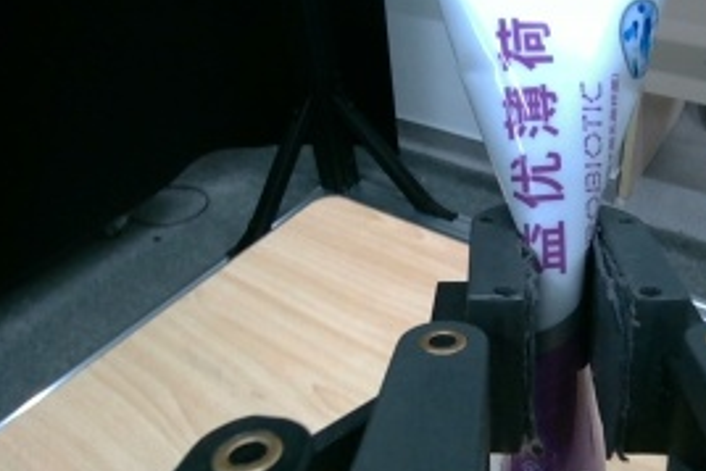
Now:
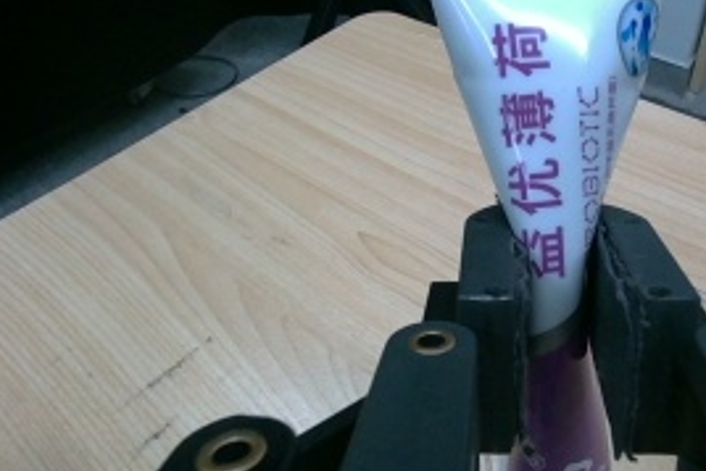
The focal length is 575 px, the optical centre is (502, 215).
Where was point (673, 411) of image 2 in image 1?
on the gripper
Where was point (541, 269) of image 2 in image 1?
moved
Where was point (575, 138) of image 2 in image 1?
moved
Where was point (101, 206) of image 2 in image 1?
[124, 376]
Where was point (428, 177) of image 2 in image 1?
[363, 338]
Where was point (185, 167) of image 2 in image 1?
[186, 339]
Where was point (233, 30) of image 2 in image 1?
[204, 160]
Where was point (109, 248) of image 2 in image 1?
[133, 409]
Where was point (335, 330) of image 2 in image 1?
hidden
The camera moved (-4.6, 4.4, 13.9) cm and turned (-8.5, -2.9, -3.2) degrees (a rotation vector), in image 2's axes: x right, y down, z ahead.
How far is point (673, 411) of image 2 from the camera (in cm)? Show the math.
In image 1: it moves with the camera, so can't triangulate
Depth ≈ 7.8 cm
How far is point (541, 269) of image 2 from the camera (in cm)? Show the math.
In image 1: it moved, so can't triangulate
Depth ≈ 9.0 cm
